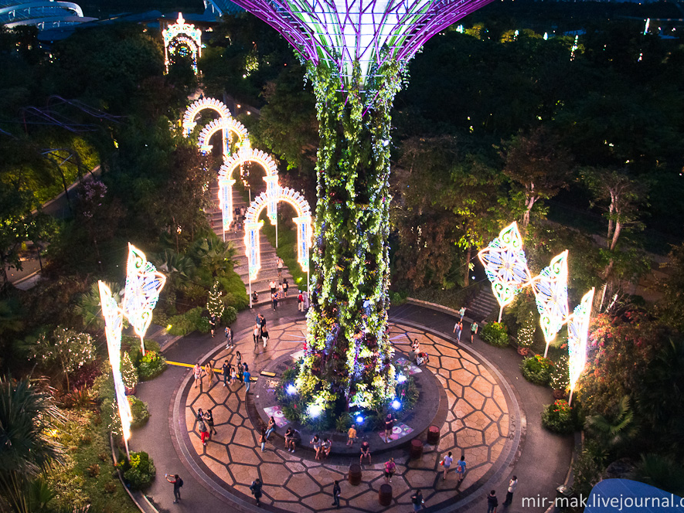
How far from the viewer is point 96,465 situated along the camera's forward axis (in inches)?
654

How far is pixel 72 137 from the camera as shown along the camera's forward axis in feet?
97.8

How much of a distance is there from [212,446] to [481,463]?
940 centimetres

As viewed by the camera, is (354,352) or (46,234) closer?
(354,352)

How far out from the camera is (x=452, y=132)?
30.3 m

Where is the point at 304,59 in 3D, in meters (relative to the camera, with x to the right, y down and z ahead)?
(-1.19, -6.30, 16.63)

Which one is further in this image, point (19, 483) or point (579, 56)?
point (579, 56)

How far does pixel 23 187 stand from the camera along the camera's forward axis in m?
23.9

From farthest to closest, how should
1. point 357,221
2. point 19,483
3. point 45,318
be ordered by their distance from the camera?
point 45,318
point 357,221
point 19,483

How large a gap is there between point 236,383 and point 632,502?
619 inches

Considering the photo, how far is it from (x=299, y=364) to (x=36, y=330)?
10.3 metres

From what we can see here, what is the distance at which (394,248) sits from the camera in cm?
3027

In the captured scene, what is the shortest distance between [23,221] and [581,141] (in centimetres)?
2675

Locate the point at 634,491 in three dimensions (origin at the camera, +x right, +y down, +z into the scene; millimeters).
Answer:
(5198, 4179, 9397)

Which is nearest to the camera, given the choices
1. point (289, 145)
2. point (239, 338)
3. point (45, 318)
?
point (45, 318)

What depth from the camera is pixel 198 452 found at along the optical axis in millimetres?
18169

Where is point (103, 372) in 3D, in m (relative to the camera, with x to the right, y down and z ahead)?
(-9.39, 4.58, 20.37)

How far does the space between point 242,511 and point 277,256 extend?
18015 millimetres

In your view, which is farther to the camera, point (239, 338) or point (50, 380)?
point (239, 338)

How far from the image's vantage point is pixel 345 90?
15787 millimetres

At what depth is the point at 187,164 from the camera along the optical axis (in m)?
28.9

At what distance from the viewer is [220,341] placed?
24545 mm

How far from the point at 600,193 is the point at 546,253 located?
356 centimetres
